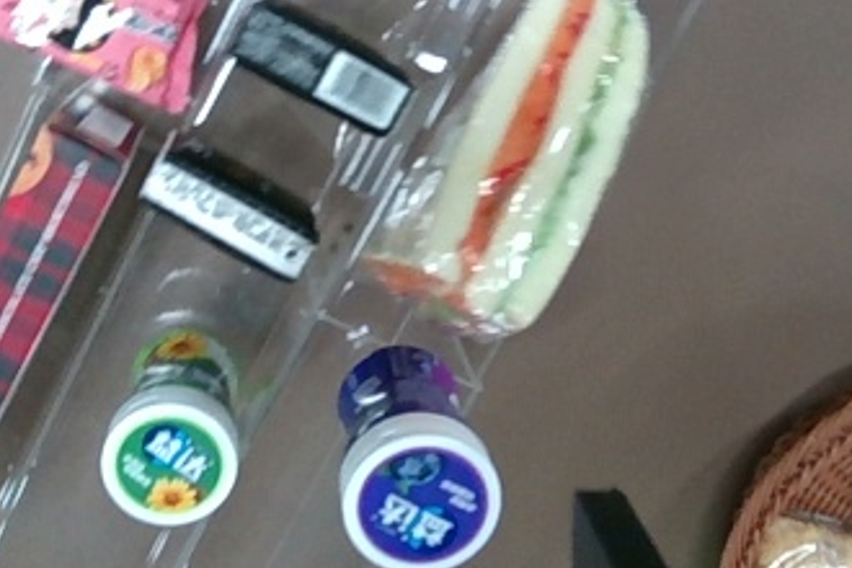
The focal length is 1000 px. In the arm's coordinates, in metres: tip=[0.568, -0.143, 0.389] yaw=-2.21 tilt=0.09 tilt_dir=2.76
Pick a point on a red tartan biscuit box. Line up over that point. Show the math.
Red tartan biscuit box: pixel (58, 202)
Where the gripper would land: (320, 101)
Error right in the picture: about -0.113 m
Error up in the picture: about -0.023 m
Picture right, in the arm's axes = (cos(yaw), sin(yaw)) = (cos(-2.21), sin(-2.21)) = (-0.597, -0.803)
Picture up, in the arm's axes = (-sin(yaw), cos(yaw)) = (0.803, -0.597)
Move = error right * picture right + error up * picture up = -0.113 * (-0.597, -0.803) + (-0.023) * (0.803, -0.597) = (0.049, 0.104) m
New position = tip + move = (0.568, -0.143) + (0.049, 0.104) = (0.617, -0.039) m
Distance to move = sqrt(0.049^2 + 0.104^2) = 0.115 m
Lined up to begin with (within 0.02 m)? 0.115 >= 0.02, so no
